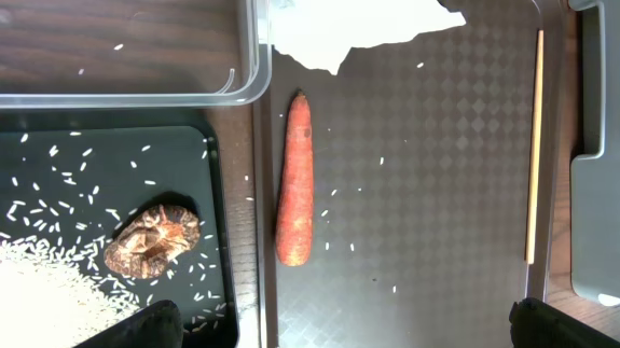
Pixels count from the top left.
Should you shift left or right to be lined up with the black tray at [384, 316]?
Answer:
Right.
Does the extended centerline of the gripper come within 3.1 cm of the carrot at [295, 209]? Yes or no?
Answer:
No.
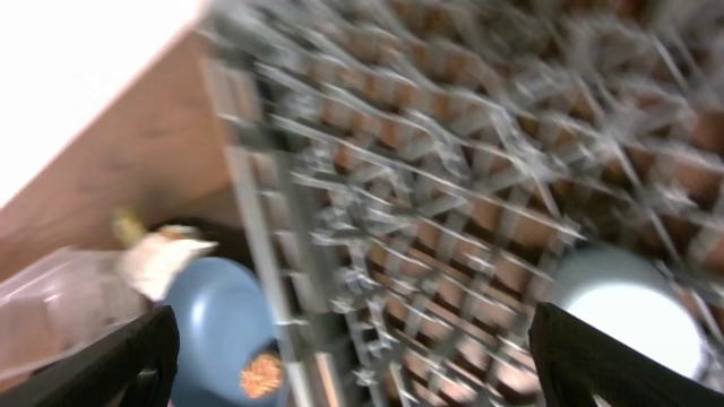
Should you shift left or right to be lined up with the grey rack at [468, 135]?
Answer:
Right.
